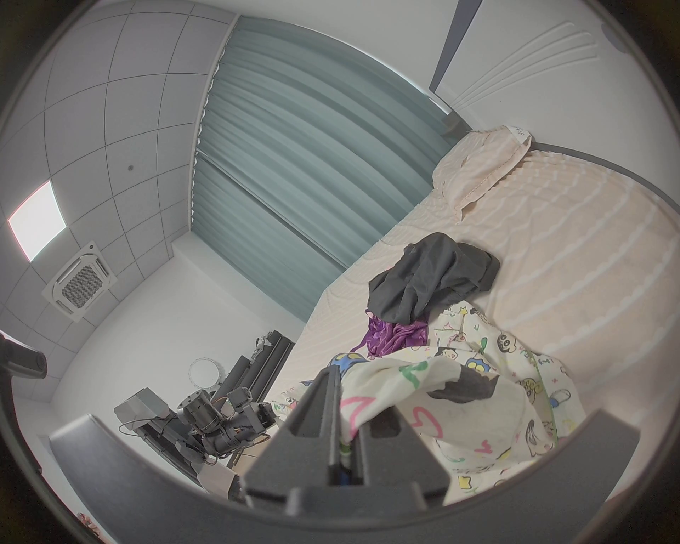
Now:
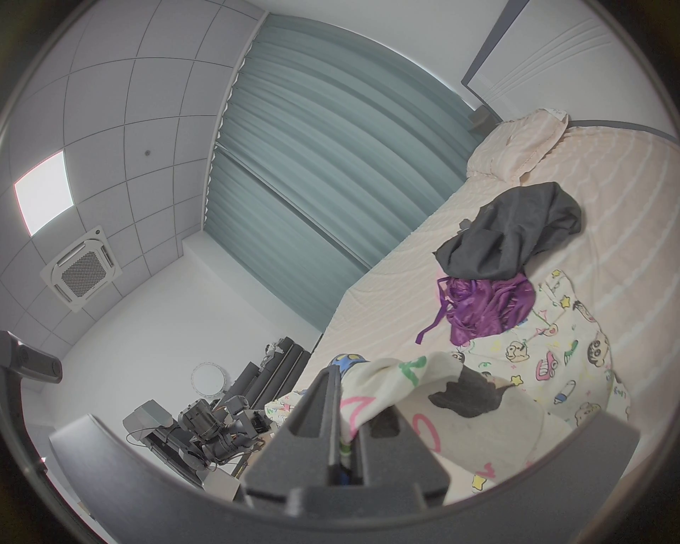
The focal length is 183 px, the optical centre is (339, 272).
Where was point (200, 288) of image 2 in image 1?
[191, 287]
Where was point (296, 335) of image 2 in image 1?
[284, 328]
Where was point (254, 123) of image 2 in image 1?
[231, 130]
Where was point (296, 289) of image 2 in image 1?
[281, 286]
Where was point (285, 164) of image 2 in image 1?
[262, 171]
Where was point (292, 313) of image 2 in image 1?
[280, 308]
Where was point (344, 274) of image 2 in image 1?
[324, 272]
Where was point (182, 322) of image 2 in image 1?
[177, 321]
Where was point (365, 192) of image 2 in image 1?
[338, 199]
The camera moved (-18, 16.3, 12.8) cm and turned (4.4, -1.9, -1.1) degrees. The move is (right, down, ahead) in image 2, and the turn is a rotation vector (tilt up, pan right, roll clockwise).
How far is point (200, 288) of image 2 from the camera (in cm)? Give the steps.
Same point in image 1: (191, 287)
Lens distortion: too large to triangulate
Estimated depth ≈ 263.2 cm
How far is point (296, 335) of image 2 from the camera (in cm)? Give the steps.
Same point in image 1: (284, 328)
Lens distortion: small
Corrected for the turn = (284, 328) rotated by (-4.4, 1.9, 1.1) degrees = (288, 342)
Parallax in x = 288 - 296 = -8 px, too small to triangulate
Estimated depth ≈ 281.0 cm
